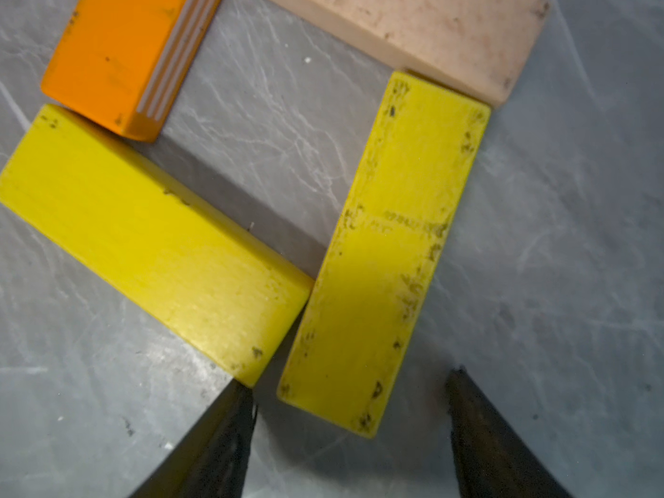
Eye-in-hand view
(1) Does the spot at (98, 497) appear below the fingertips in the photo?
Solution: Yes.
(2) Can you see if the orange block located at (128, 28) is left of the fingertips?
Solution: Yes.
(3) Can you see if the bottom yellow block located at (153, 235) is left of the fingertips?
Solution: Yes.
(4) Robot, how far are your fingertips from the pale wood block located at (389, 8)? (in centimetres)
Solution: 10.2 centimetres.
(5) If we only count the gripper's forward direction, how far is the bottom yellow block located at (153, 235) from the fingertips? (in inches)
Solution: 0.5 inches.
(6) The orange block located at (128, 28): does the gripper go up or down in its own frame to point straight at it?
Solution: Up.
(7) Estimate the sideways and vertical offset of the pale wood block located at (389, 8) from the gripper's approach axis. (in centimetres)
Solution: 0.9 centimetres right; 9.4 centimetres up.
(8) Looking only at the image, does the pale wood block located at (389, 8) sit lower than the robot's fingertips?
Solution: No.
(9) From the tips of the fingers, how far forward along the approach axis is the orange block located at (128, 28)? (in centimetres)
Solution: 3.8 centimetres.
